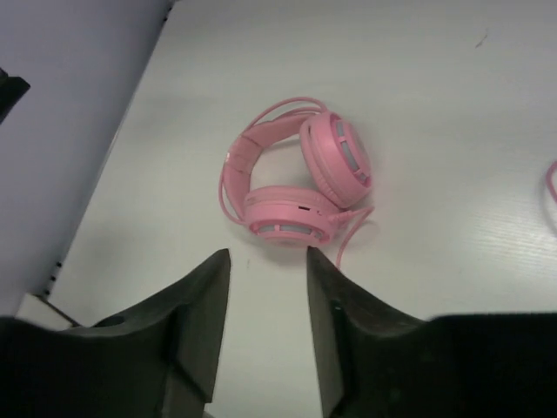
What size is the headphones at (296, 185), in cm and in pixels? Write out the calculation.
Real size: about 14.5 cm
Opposite edges: (265, 239), (338, 115)
Size in the image = sqrt((338 - 265)^2 + (239 - 115)^2) = 144 px
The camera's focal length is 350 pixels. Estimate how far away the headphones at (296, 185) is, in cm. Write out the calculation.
Distance from the camera = focal length * real size / size in the image = 350 * 14.5 / 144 = 35.2 cm
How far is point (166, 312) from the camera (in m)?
0.08
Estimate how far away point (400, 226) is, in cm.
37.0
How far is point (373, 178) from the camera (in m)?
0.40
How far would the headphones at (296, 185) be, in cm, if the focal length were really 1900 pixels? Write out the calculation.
Distance from the camera = focal length * real size / size in the image = 1900 * 14.5 / 144 = 191.3 cm
